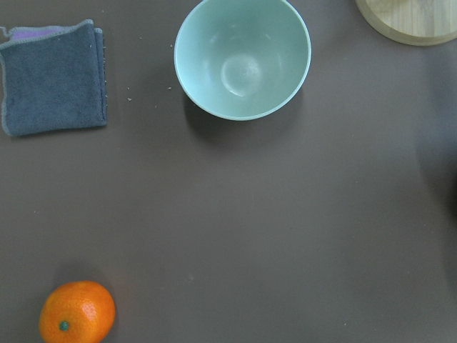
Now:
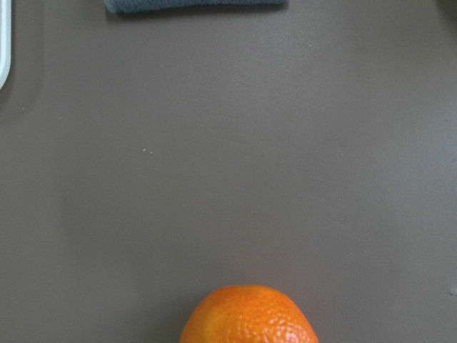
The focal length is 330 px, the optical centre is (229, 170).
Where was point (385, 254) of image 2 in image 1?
[158, 261]
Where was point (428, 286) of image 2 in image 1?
[179, 276]
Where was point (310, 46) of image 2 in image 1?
[119, 148]
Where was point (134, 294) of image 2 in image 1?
[34, 287]
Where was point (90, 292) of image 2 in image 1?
[12, 287]
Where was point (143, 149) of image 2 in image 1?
[34, 211]
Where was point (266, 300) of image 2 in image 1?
[76, 288]
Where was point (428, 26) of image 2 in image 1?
[182, 133]
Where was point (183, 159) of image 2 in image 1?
[54, 216]
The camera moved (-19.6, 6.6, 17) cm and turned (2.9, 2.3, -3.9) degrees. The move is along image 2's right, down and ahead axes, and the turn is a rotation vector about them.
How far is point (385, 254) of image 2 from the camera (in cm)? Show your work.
Same point in image 1: (158, 261)
Lens distortion: small
With the camera's turn undone = (158, 261) rotated by (-2.9, -2.3, 3.9) degrees = (136, 275)
Disparity in x = 136 - 385 = -249 px
Pixels from centre = 136 - 229 = -93 px
Depth = (focal length * move right - pixels from centre * move ahead) / disparity = (330 * (-19.6) - (-93) * 17) / (-249) = (-6468 - (-1581)) / (-249) = -4887 / (-249) = 19.6 cm
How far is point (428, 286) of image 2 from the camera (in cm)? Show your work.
Same point in image 1: (179, 276)
Lens distortion: small
With the camera's turn undone = (179, 276) rotated by (-2.9, -2.3, 3.9) degrees = (156, 291)
Disparity in x = 156 - 428 = -272 px
Pixels from centre = 156 - 229 = -73 px
Depth = (focal length * move right - pixels from centre * move ahead) / disparity = (330 * (-19.6) - (-73) * 17) / (-272) = (-6468 - (-1241)) / (-272) = -5227 / (-272) = 19.2 cm
